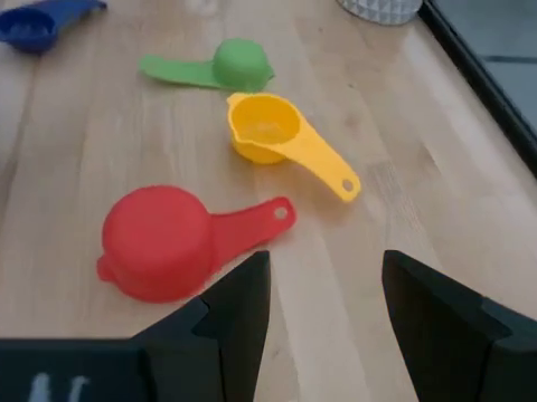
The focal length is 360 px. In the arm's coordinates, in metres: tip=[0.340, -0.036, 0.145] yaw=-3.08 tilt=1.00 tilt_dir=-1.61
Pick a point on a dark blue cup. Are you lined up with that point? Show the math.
Dark blue cup: at (37, 22)
Spot straight below the gripper: (270, 372)
Error right in the image: about -0.248 m
Error up in the image: about 0.308 m
Image right, in the arm's axes = (cos(yaw), sin(yaw)) = (cos(-3.08), sin(-3.08)) = (-0.998, -0.062)
Image up, in the arm's axes = (-sin(yaw), cos(yaw)) = (0.062, -0.998)
Move = error right * image right + error up * image up = -0.248 * (-0.998, -0.062) + 0.308 * (0.062, -0.998) = (0.267, -0.292) m
New position = tip + move = (0.340, -0.036) + (0.267, -0.292) = (0.607, -0.328) m
Distance to move = sqrt(0.267^2 + (-0.292)^2) = 0.396 m
Lined up (within 0.02 m)? 0.396 >= 0.02, so no
